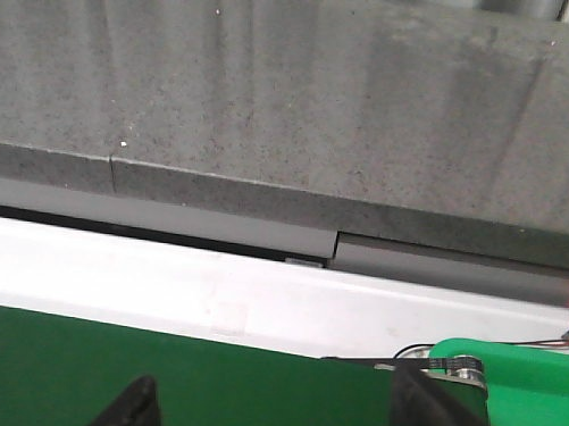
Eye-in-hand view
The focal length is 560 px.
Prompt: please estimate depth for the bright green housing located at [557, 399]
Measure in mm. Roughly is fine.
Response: 470 mm

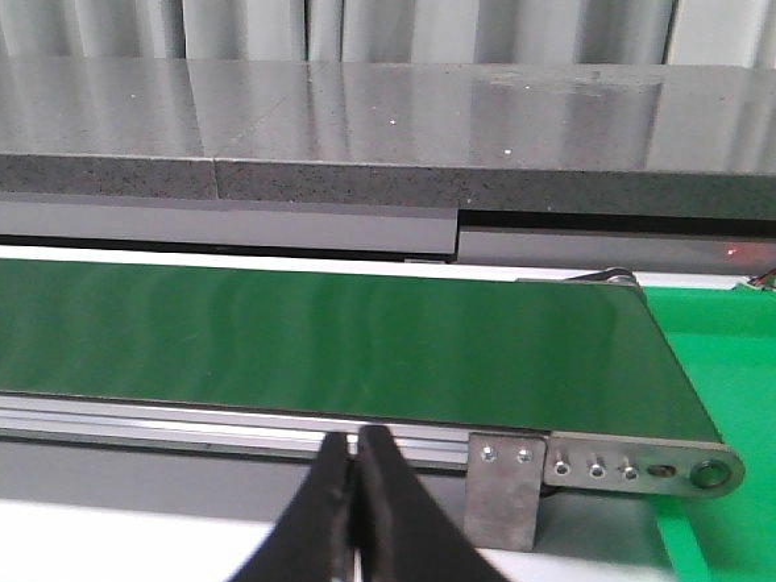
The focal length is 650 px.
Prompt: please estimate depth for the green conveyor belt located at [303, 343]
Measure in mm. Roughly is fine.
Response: 358 mm

